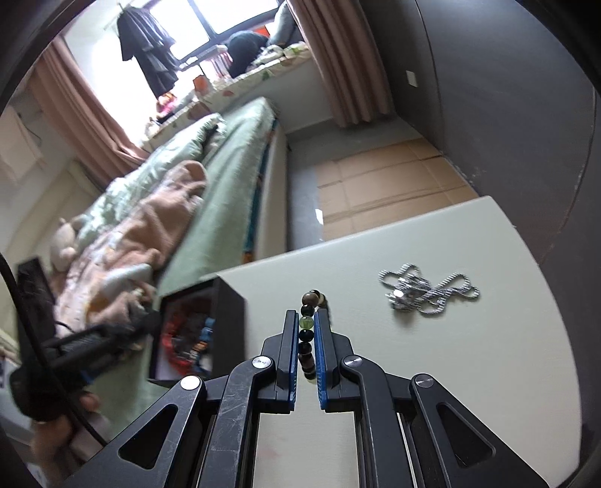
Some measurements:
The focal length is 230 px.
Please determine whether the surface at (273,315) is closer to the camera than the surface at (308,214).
yes
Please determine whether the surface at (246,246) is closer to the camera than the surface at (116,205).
yes
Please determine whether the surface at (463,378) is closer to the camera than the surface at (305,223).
yes
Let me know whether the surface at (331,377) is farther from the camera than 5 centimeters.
yes
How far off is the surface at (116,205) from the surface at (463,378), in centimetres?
approximately 126.3 centimeters
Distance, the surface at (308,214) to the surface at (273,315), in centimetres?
approximately 83.0 centimeters
